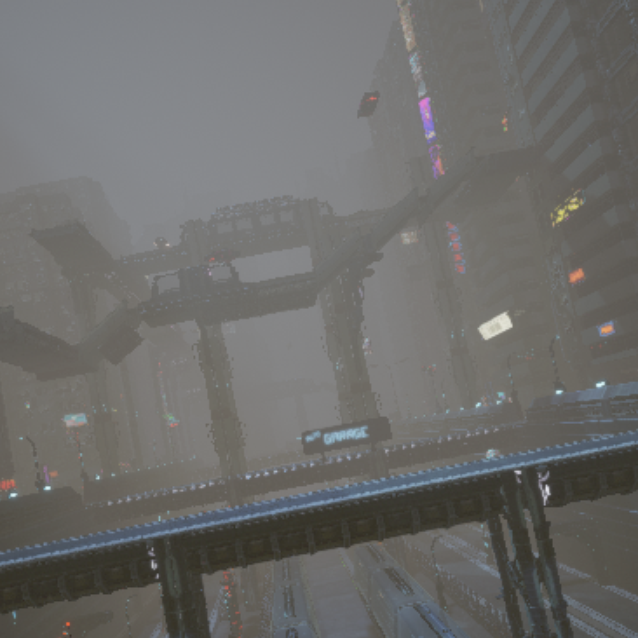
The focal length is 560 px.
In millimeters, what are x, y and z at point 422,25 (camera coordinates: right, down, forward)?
(14117, -40313, 87039)

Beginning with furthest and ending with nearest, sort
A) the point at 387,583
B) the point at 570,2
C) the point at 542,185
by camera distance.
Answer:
1. the point at 542,185
2. the point at 570,2
3. the point at 387,583

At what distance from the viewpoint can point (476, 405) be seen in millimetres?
66134

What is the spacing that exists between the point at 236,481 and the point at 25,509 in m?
18.3

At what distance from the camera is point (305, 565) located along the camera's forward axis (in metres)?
65.0

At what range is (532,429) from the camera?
48426 mm

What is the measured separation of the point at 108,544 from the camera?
18.2 metres

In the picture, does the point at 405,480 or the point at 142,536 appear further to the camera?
the point at 405,480

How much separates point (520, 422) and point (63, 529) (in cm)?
4081

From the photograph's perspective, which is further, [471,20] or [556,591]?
[471,20]

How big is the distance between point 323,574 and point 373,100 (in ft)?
171

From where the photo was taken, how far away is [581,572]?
142ft

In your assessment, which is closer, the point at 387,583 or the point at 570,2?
the point at 387,583

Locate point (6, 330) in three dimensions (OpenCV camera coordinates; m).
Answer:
(-24.28, 1.06, 41.78)

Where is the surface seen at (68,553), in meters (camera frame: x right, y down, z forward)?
(-8.79, 8.25, 17.98)

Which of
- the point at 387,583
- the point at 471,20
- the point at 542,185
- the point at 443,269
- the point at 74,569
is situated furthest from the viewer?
the point at 471,20

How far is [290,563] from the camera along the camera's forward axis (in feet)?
144

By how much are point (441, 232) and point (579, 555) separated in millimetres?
45124

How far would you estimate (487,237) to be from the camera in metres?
80.6

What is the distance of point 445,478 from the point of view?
20354 millimetres

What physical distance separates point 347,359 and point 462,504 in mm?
41355

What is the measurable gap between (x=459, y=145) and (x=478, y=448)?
163 ft

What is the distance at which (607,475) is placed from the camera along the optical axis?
69.4 feet
